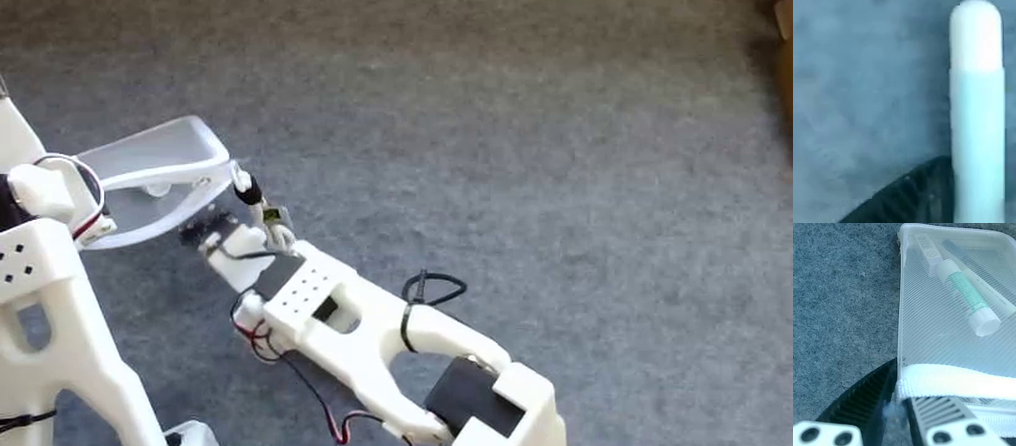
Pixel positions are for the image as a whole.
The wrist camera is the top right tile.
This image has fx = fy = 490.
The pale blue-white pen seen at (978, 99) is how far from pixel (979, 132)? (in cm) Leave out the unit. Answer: 0.7
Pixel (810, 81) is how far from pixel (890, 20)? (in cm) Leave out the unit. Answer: 2.4
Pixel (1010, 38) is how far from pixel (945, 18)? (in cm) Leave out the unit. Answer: 1.5
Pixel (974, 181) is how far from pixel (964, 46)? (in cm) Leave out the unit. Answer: 2.9
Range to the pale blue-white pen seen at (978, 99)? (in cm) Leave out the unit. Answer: 10.3
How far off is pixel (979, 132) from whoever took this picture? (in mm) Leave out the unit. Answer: 104
